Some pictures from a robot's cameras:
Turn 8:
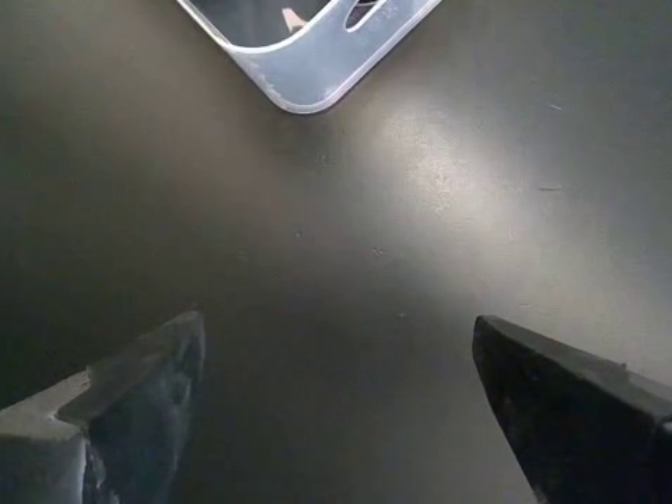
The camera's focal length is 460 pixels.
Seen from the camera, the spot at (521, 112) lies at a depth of 0.222 m.
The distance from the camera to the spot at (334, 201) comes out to 0.232 m.
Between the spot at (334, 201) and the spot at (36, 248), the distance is 0.180 m.
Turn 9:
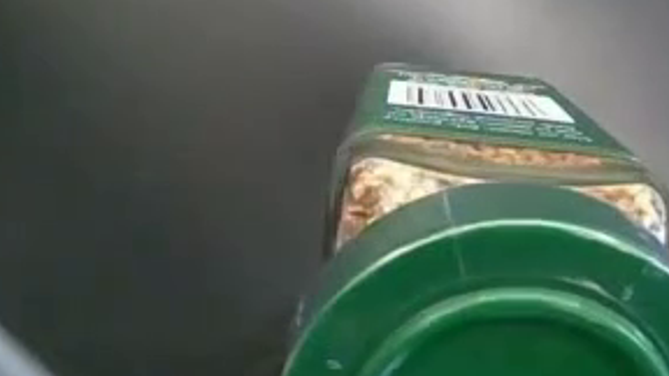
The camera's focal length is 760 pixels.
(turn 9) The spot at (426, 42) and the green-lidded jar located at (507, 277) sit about 0.166 m from each other.
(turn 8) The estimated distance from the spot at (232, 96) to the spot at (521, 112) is 0.147 m.
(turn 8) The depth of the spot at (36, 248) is 0.256 m.
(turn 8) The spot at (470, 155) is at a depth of 0.224 m.
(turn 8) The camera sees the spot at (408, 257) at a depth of 0.225 m.
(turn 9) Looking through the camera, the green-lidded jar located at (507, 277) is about 0.070 m away.
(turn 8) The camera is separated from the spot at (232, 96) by 0.244 m.
